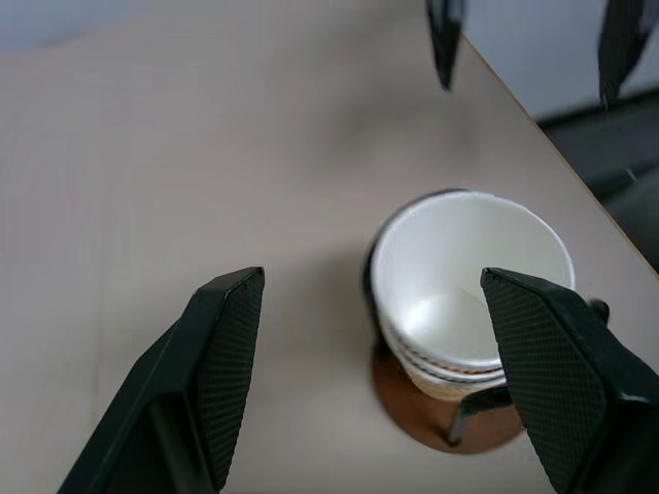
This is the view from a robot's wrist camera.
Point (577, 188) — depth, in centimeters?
~31.5cm
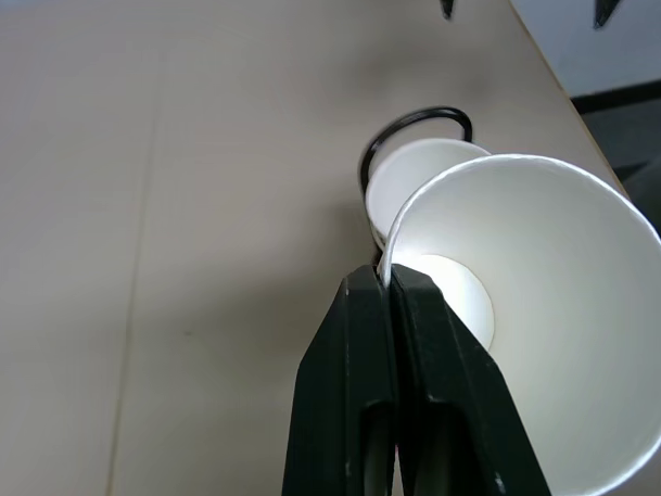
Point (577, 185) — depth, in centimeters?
~9.6cm
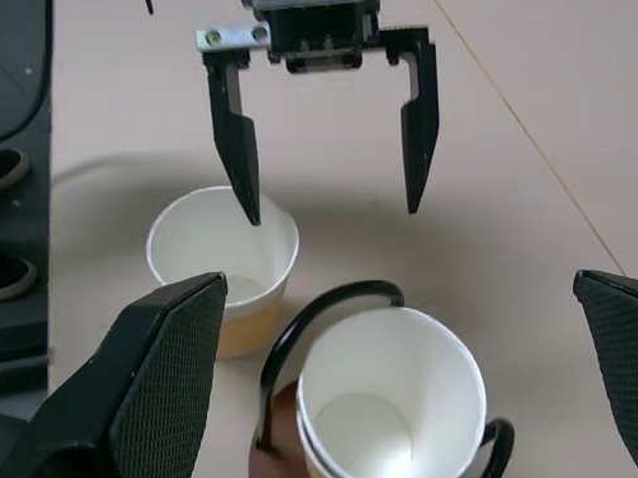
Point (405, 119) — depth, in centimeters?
~23.0cm
